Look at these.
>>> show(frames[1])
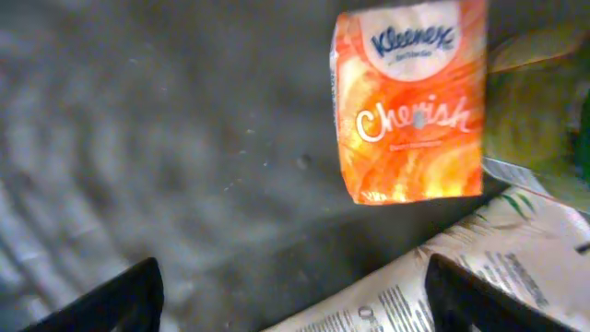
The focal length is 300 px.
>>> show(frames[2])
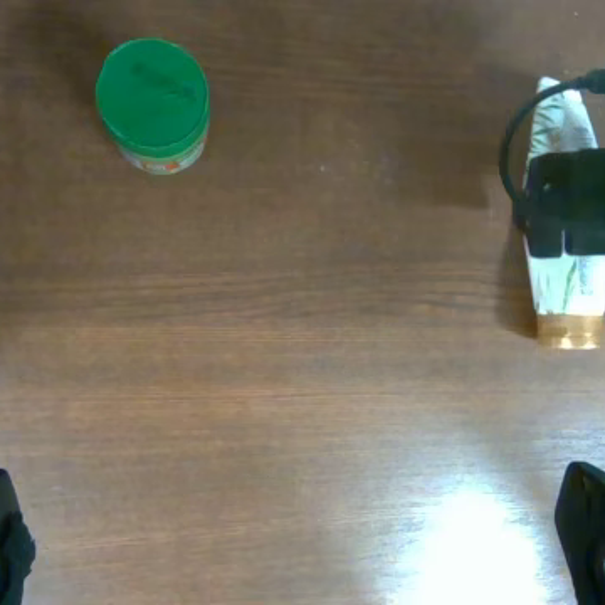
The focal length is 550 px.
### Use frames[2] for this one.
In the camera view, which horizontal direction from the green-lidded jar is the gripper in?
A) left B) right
B) right

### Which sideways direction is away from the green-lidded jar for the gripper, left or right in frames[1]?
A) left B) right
A) left

